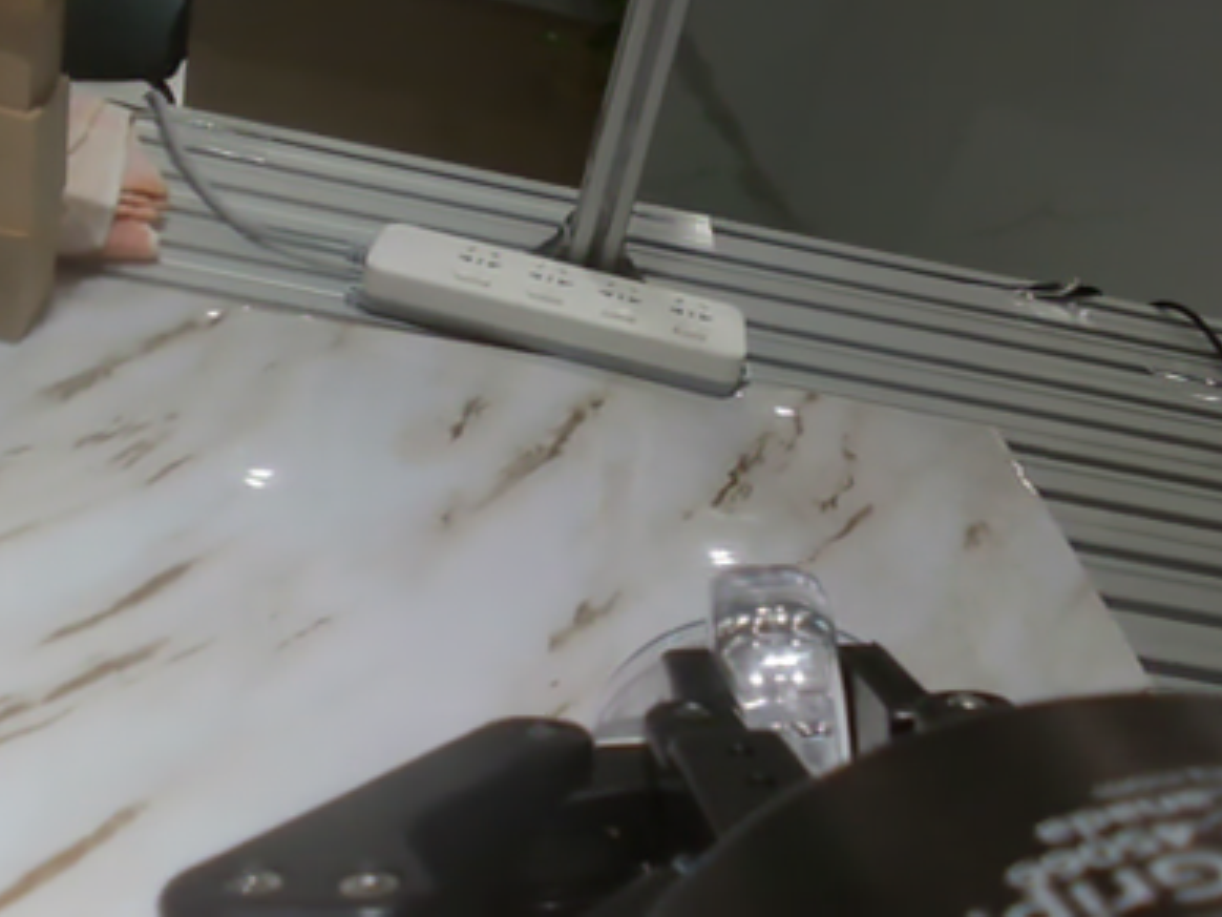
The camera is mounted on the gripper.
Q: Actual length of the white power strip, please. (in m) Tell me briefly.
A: The overall length of the white power strip works out to 0.221 metres.
